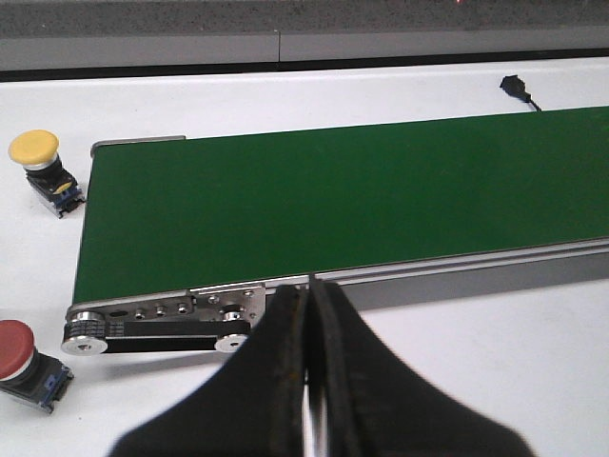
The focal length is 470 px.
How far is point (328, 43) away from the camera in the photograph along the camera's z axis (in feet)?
1.871

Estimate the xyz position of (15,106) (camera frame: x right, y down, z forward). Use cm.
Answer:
(-32.4, -11.3, 52.6)

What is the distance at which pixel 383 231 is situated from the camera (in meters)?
0.361

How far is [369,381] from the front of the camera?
0.073m

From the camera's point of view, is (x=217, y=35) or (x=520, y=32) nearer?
(x=217, y=35)

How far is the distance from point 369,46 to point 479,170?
0.836 feet

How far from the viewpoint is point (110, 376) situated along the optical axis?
1.152 ft

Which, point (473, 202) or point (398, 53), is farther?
point (398, 53)

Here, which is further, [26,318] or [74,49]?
[74,49]

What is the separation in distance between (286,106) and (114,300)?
315mm

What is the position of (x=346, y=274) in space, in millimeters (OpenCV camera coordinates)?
(30, 49, 340)

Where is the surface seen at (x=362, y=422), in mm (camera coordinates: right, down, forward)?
(8, 29, 63)

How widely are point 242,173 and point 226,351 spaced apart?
14.2 centimetres

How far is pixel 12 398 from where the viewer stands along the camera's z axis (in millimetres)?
336

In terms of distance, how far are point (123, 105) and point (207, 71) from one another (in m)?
0.111

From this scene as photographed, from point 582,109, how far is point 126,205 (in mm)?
431

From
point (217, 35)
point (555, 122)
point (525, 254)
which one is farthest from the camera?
point (217, 35)

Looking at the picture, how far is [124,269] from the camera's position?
12.94 inches

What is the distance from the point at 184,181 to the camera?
383mm

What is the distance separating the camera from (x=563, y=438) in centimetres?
34.0

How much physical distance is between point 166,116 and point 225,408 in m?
0.502

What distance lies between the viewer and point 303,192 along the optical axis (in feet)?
1.251

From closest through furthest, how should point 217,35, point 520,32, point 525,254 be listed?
1. point 525,254
2. point 217,35
3. point 520,32
